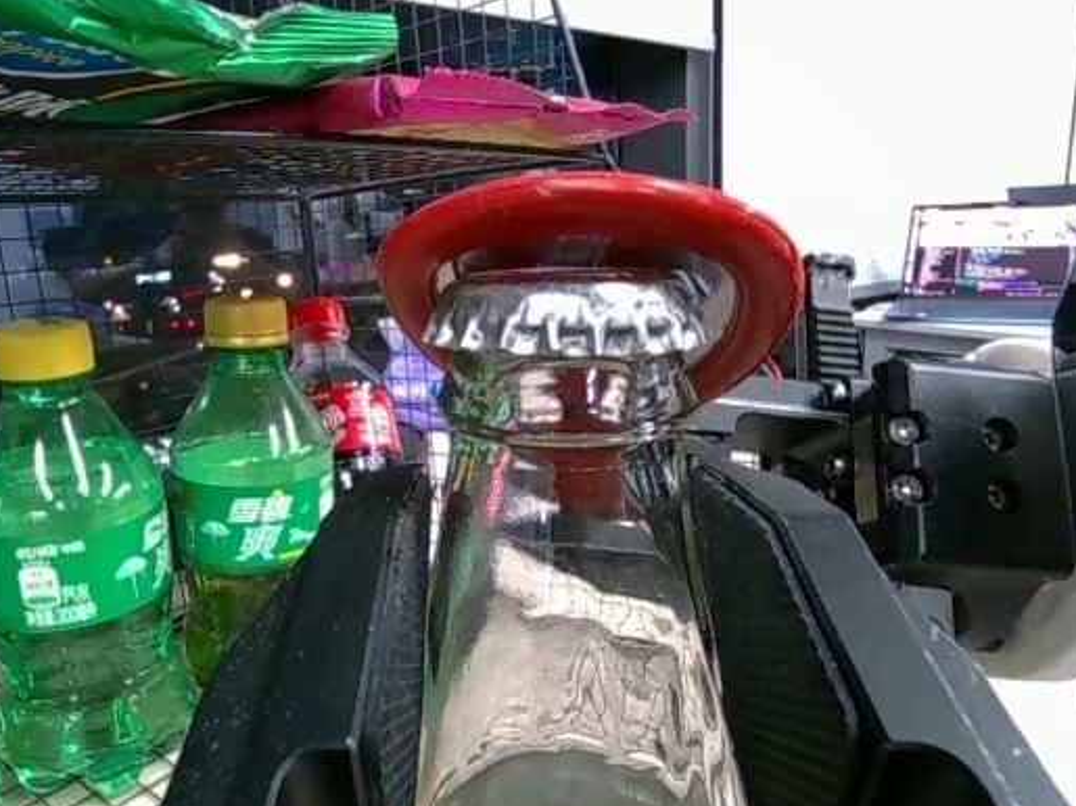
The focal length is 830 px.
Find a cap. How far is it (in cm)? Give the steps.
Location: (30, 347)
Endpoints: (38, 320), (43, 381)
Size in pixels = √((43 - 38)² + (381 - 320)²) = 61 px
Real size ≈ 1.9 cm
Depth = focal length · real size / size in pixels = 830 · 1.9 / 61 = 25.9 cm
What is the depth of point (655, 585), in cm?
8.5
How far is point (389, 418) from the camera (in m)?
0.412
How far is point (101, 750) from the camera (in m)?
0.284
